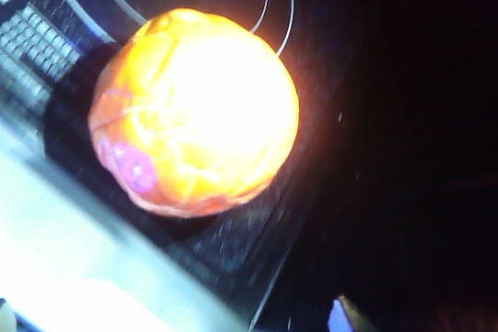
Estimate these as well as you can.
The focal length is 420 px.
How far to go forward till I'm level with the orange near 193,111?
~2.0 in.
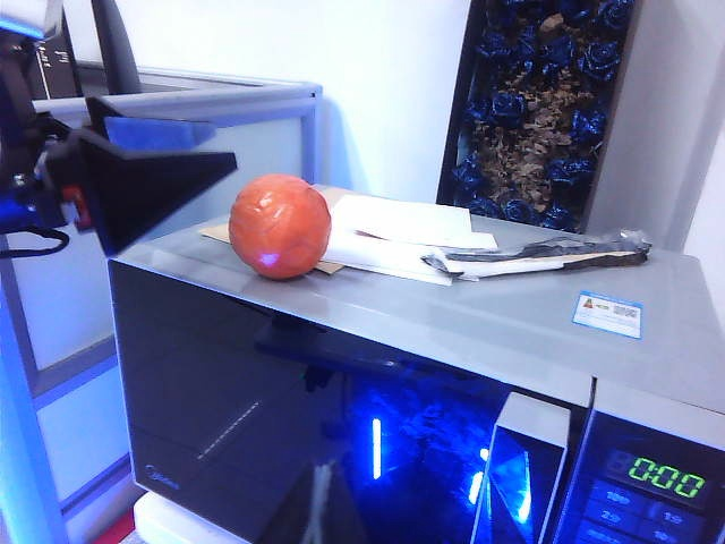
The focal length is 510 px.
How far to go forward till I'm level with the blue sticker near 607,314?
~9.8 in.
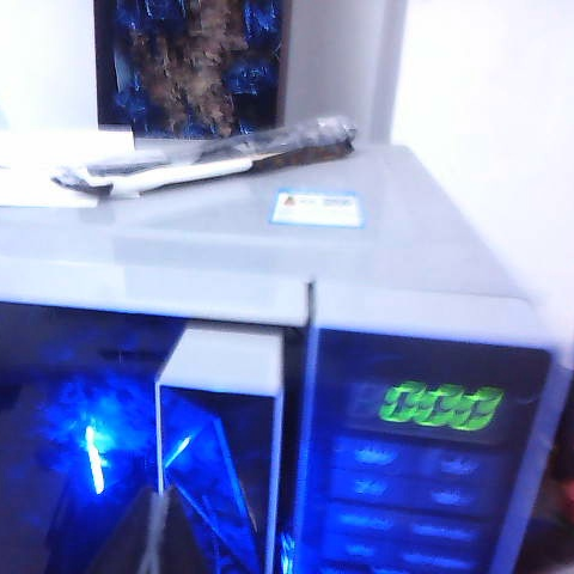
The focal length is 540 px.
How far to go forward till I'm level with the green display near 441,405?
~2.8 in.
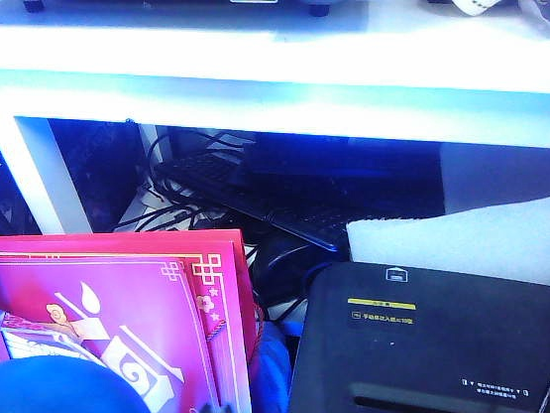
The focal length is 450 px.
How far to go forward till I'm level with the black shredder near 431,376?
~9.0 in.
